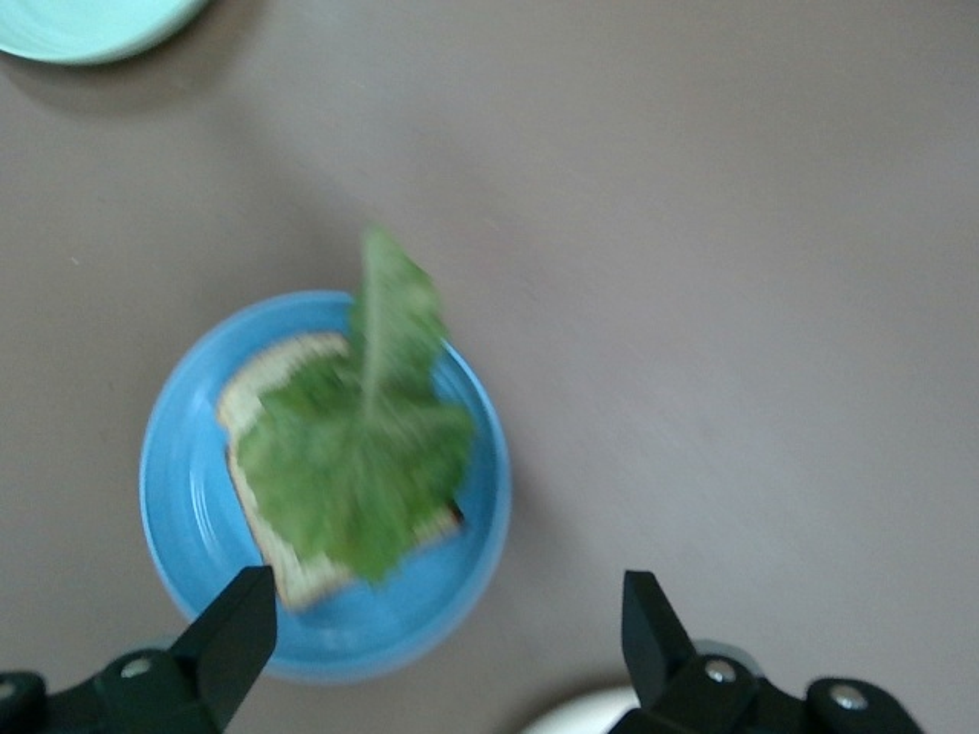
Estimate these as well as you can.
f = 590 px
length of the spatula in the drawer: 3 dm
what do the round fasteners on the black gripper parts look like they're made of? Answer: they look like shiny metal.
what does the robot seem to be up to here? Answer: making a sandwich
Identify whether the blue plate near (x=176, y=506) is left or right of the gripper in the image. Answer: left
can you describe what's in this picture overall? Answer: a round blue plate sits on a plain greyish surface, holding a slice of bread with a green lettuce leaf on top. two black gripper fingers reach in from the bottom, and parts of a pale turquoise dish and a white object show at the edges. the image is a bit blurry.
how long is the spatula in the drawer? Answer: 3 dm
